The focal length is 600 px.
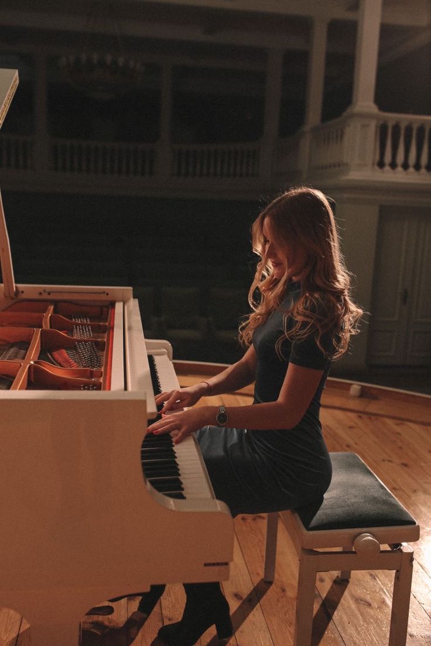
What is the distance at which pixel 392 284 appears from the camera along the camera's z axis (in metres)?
6.90

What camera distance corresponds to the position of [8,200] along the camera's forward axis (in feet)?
24.8

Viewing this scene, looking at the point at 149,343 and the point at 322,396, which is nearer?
the point at 149,343

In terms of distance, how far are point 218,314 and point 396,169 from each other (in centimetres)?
252

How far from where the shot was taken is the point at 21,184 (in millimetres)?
7293

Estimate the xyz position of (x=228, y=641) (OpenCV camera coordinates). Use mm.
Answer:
(40, 979, 1828)

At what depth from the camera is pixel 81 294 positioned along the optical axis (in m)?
2.73

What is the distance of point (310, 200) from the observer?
1558 mm

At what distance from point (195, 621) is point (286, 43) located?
25.4 ft

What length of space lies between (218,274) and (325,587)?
18.0ft

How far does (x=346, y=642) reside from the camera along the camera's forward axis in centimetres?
186

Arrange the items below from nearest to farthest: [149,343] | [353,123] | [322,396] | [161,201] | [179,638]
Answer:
1. [179,638]
2. [149,343]
3. [322,396]
4. [353,123]
5. [161,201]

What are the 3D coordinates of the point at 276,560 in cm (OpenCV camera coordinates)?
(23, 92, 230)

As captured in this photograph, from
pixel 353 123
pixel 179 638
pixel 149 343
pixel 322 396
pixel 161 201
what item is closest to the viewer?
pixel 179 638

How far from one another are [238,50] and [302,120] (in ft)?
5.25

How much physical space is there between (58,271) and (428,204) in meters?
4.26

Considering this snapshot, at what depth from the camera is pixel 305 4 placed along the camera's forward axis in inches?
275

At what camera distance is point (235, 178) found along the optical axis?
25.7 feet

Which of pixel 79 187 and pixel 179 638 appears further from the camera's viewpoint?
pixel 79 187

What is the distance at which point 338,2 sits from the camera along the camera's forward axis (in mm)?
6992

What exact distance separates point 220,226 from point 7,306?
572 centimetres

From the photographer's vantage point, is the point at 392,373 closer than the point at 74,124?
Yes

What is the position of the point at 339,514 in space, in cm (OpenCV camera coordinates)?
(34, 52, 163)
